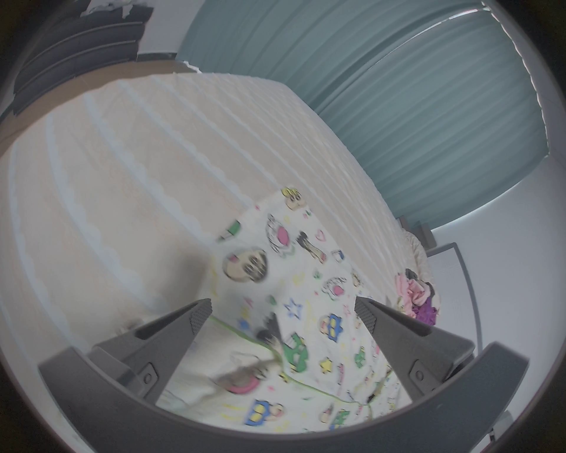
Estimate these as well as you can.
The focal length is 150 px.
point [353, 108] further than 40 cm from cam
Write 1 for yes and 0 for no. 1
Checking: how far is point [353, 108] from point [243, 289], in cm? 137.8 cm.
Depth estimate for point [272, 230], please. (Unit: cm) 20.1 cm.
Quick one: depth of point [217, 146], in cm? 20.8 cm.
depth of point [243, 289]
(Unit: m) 0.146 m.
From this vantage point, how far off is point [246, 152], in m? 0.244 m.
